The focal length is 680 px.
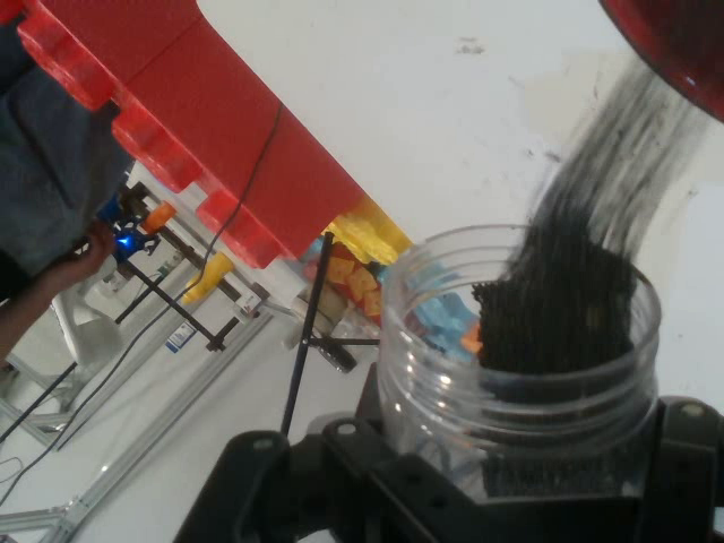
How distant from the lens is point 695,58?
7.98 inches

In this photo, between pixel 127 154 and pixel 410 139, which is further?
pixel 127 154

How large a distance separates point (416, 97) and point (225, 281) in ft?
5.53

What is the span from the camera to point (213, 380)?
2.70 metres

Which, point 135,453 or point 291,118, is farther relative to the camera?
point 135,453

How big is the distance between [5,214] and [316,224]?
41.6 cm

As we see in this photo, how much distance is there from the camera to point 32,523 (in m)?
2.67

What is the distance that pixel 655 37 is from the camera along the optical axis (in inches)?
8.04

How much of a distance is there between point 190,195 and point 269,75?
3.092 feet

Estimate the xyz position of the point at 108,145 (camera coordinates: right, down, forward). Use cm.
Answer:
(-37.3, -18.1, 100.0)

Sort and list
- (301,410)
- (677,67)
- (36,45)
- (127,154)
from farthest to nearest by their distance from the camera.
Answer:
(301,410) → (127,154) → (36,45) → (677,67)

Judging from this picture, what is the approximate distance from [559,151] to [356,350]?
2.624 feet

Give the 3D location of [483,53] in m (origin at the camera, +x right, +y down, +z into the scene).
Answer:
(0.063, -0.115, 0.366)

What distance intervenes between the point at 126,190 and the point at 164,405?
101.3 centimetres

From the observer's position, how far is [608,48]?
302 mm

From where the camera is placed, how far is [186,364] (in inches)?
120.23

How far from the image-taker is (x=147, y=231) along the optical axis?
75.61 inches

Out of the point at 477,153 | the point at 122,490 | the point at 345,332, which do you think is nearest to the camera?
the point at 477,153

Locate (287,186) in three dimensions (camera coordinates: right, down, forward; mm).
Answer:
(-99, -107, 873)

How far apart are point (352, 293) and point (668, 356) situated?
26.61 inches

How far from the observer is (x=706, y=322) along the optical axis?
41.9cm

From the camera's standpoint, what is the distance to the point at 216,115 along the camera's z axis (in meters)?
0.84

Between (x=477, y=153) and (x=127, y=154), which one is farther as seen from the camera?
(x=127, y=154)
